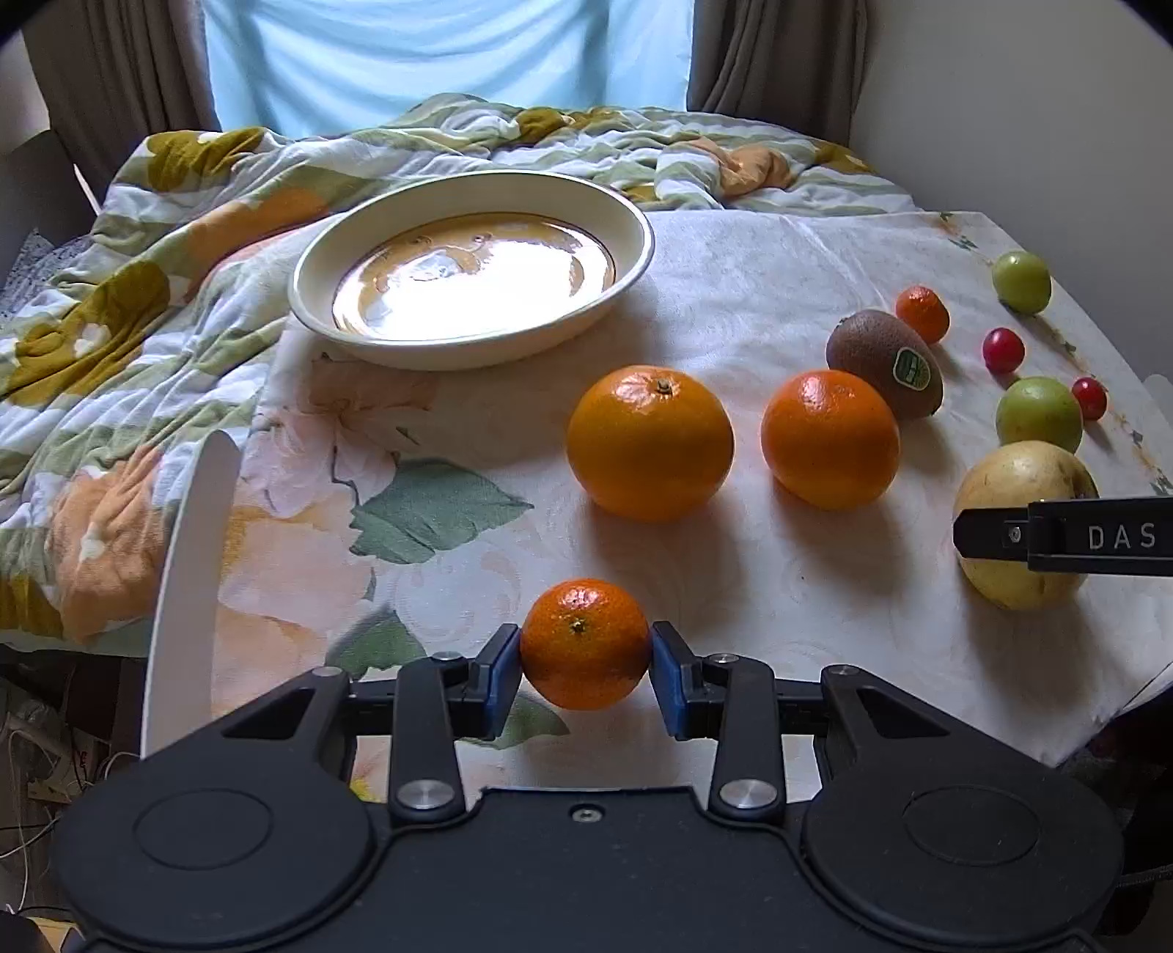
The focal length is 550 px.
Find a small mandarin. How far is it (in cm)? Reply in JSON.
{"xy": [586, 645], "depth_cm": 13.1}
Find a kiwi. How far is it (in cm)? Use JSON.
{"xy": [884, 363], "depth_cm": 21.5}
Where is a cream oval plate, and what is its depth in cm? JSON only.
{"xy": [468, 281], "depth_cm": 28.1}
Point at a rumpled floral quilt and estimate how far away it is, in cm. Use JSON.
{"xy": [146, 329], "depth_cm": 58.7}
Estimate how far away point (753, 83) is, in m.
1.065
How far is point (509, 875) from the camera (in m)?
0.048
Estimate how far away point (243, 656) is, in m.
0.163
